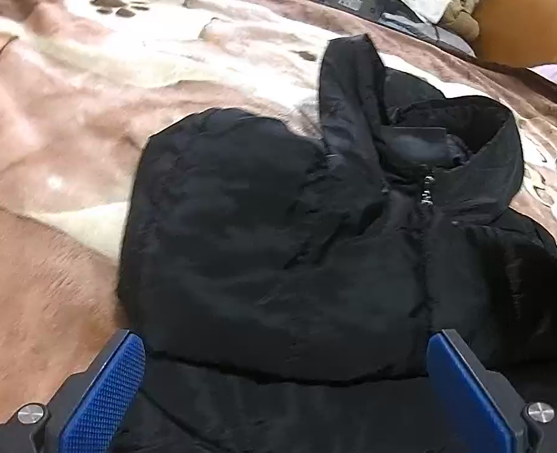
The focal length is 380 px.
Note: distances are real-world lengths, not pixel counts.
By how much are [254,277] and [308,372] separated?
0.062 m

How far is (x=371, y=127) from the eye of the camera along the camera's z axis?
1.259 feet

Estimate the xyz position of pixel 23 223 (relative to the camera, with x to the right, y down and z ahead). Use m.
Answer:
(-0.183, -0.002, 0.230)

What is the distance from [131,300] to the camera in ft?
0.662

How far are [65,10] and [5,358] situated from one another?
559mm

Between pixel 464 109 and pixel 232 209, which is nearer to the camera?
pixel 232 209

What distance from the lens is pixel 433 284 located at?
9.82 inches

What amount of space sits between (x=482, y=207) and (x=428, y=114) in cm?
17.5

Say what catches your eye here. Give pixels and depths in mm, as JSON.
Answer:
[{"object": "black padded jacket", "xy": [292, 264], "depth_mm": 228}]

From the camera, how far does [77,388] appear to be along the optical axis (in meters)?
0.082

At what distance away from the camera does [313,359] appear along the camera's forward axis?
0.678 feet

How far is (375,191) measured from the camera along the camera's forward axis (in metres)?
0.265

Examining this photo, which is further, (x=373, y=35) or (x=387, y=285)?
(x=373, y=35)

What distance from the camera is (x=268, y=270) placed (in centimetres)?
22.1

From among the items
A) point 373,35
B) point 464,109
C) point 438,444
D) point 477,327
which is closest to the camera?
point 438,444

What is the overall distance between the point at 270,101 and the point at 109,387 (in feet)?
1.439

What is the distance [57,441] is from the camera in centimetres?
6.2

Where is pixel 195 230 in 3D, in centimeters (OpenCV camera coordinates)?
(-4.9, 0.2, 22.1)
